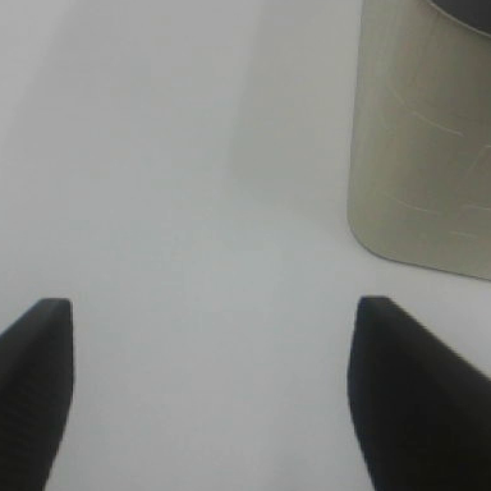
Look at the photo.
For the fingers to line up with the beige bin at pixel 482,137, the hand should shift 129 millimetres right.
The z-distance from the camera to the beige bin at pixel 482,137 is 298 millimetres.
